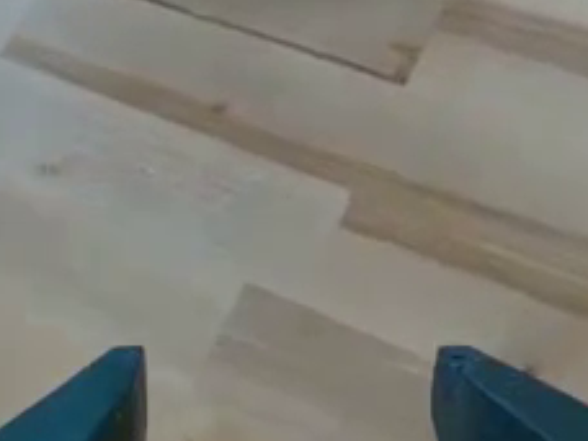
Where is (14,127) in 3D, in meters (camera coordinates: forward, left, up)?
(0.320, 0.109, 0.036)

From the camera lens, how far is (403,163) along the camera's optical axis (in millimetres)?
295

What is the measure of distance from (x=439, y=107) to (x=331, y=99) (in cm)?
3.8

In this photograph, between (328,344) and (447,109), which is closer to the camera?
(328,344)

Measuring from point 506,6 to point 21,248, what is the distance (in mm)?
196

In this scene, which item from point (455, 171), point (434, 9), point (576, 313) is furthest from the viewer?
point (434, 9)

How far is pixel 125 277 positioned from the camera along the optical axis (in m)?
0.292

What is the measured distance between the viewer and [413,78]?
1.006ft

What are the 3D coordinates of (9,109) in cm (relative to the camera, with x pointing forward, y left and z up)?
(32.4, 11.2, 4.3)

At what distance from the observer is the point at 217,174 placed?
30.2cm

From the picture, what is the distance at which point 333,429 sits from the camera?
0.265 metres

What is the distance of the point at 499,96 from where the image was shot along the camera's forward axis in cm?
30.0

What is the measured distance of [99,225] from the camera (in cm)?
30.1

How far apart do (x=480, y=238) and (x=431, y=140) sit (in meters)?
0.039

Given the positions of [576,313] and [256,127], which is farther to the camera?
[256,127]

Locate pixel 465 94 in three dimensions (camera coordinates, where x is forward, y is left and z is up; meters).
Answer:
(0.302, -0.059, 0.044)

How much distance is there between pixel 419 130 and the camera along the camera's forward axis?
29.9 centimetres

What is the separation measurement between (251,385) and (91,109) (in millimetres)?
124

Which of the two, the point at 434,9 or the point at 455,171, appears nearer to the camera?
the point at 455,171

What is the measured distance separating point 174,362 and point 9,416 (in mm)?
60

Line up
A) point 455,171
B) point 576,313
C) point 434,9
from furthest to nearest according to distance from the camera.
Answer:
point 434,9, point 455,171, point 576,313

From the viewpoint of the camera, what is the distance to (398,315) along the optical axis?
27.6cm

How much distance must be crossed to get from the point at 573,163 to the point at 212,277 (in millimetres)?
126
